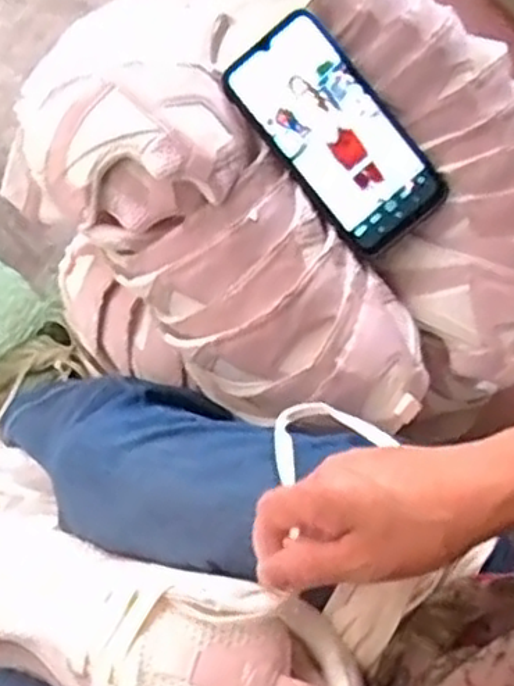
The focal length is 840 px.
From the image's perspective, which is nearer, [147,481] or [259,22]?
[147,481]

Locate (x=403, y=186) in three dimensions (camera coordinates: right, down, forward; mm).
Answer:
(102, -109, 600)

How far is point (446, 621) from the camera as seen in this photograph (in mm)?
413

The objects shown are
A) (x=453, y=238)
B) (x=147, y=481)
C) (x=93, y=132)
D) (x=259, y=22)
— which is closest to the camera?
(x=147, y=481)

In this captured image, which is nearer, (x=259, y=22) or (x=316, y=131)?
(x=316, y=131)

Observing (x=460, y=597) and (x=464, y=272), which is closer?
(x=460, y=597)

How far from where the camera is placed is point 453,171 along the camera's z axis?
607 millimetres

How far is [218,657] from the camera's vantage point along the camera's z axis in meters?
0.412

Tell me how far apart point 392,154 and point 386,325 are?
0.394 ft

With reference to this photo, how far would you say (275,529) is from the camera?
40.6 cm

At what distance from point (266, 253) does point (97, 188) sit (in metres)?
0.119

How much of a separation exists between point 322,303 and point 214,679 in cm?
25.7

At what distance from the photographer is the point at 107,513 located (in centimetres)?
47.3

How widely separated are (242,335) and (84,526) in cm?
16.4

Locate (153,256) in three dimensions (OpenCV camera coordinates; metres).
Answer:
(-0.073, -0.061, 0.588)

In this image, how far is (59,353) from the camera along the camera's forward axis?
852mm

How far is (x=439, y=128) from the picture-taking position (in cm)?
60.5

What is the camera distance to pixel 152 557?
1.528ft

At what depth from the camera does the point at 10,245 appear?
3.309ft

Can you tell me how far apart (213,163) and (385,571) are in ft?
0.948

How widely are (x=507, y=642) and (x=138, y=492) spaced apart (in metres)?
0.214

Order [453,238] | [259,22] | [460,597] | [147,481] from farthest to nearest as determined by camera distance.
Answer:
1. [259,22]
2. [453,238]
3. [147,481]
4. [460,597]

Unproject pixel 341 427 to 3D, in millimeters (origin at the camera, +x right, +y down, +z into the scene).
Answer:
(50, 50, 500)
